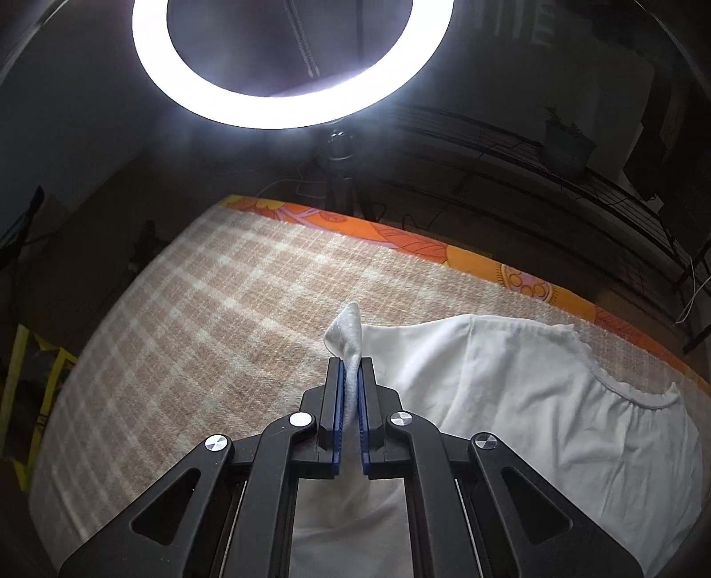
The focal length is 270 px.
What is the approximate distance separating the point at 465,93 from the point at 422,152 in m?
0.313

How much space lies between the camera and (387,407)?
8.7 cm

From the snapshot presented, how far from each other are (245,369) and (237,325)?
39mm

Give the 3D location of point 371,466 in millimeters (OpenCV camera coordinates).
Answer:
(6, 46, 63)

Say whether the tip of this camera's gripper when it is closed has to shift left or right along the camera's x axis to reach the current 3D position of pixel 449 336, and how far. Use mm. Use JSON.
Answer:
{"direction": "right", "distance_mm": 63}

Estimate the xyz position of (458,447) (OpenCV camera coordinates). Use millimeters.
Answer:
(31, 44, 66)

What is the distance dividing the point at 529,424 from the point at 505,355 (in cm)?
5.2

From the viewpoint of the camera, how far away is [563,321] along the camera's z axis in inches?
7.13

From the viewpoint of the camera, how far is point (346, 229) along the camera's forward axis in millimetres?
258

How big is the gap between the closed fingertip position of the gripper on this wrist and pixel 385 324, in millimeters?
72

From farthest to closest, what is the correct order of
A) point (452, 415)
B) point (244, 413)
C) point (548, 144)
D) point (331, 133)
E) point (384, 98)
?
point (548, 144), point (331, 133), point (384, 98), point (244, 413), point (452, 415)

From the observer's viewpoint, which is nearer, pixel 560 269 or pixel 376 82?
pixel 376 82

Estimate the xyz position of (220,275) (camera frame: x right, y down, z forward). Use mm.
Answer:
(-123, -19, 236)

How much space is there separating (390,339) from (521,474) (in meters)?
0.119

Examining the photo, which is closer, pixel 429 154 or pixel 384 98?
pixel 384 98

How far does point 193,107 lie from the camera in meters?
0.161

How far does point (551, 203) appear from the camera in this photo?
29.40 inches

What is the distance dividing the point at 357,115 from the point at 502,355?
225 millimetres

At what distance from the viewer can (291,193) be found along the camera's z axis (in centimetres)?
82.3

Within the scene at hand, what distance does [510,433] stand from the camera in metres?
0.134

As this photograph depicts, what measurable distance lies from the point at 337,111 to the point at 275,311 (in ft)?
0.580

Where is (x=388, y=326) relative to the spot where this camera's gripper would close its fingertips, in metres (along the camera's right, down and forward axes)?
(0.025, -0.015, 0.065)

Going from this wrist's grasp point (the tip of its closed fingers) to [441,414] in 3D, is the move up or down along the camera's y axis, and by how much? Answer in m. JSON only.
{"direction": "down", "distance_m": 0.032}

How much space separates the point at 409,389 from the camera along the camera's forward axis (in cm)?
14.8

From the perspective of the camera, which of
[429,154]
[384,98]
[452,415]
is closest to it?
[452,415]

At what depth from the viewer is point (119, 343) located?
200mm

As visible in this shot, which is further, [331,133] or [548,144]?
[548,144]
